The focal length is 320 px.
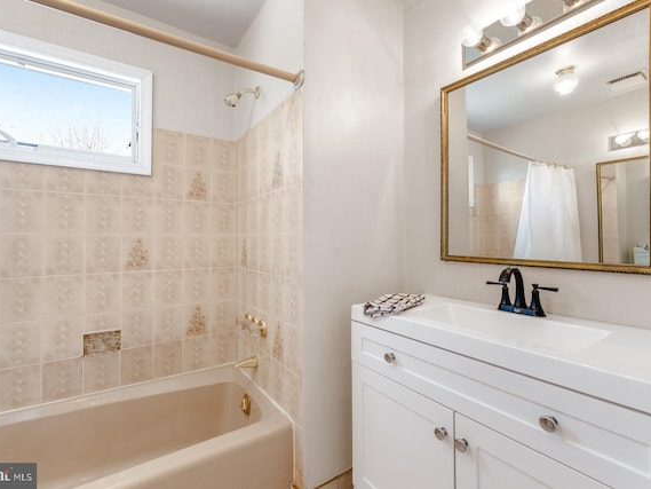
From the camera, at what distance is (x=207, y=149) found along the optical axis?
202cm

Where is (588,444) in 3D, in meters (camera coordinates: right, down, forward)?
(0.55, 0.42, 0.66)

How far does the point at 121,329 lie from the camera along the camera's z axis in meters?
1.76

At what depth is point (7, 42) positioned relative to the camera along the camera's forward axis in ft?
4.91

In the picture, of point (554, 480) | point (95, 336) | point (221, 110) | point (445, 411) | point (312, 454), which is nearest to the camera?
point (554, 480)

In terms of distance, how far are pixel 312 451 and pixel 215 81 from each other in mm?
2178

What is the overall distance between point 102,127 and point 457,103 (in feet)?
6.19

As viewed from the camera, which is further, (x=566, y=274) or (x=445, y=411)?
(x=566, y=274)

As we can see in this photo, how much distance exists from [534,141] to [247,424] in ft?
6.20

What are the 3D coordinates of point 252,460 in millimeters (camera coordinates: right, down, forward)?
(-305, 901, 1317)

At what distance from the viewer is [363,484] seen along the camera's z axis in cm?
124

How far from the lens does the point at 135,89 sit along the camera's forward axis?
1852mm

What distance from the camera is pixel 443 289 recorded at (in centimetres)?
152

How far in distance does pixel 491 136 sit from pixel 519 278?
2.01 ft

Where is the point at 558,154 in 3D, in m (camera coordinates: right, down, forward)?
(0.84, -0.32, 1.14)

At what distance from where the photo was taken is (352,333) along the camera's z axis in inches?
51.5

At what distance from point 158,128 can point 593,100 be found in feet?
6.71

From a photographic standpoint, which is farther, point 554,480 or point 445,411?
point 445,411

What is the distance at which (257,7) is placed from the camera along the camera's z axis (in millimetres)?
1762

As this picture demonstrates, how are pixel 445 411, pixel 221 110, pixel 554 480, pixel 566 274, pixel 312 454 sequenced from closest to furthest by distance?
pixel 554 480
pixel 445 411
pixel 566 274
pixel 312 454
pixel 221 110

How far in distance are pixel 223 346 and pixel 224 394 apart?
293mm

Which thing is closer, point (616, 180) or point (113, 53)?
point (616, 180)

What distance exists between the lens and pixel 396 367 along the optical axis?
111 centimetres
